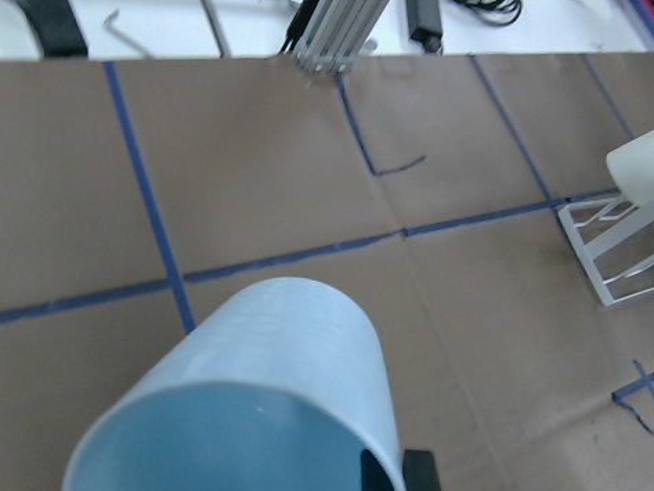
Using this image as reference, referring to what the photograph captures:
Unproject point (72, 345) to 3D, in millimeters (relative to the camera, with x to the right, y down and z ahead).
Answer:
(-206, 81, 530)

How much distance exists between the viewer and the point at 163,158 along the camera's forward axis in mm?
663

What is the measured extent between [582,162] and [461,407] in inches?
18.47

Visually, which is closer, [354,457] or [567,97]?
[354,457]

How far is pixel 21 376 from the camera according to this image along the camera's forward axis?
503 millimetres

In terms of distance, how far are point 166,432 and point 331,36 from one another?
21.87 inches

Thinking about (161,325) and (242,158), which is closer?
(161,325)

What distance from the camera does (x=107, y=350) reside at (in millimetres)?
537

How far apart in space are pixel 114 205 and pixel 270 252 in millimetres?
154

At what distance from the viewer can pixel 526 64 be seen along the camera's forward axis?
98.3 centimetres

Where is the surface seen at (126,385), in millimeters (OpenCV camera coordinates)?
(-161, 113, 523)

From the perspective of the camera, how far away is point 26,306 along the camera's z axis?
532mm

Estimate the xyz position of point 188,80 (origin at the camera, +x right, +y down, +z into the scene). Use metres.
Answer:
(-0.154, -0.184, 0.727)

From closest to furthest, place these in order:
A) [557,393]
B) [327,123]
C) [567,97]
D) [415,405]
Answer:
[415,405] < [557,393] < [327,123] < [567,97]

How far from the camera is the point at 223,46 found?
933 mm

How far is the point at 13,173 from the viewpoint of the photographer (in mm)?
592

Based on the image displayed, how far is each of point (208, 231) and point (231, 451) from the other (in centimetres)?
45.7

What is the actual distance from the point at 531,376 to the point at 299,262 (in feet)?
0.939

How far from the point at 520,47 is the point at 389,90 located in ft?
1.908

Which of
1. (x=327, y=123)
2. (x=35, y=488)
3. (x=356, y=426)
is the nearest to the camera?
(x=356, y=426)

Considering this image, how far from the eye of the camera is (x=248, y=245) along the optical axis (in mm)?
644

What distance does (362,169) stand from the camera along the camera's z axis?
2.484 feet

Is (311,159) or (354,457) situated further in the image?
(311,159)
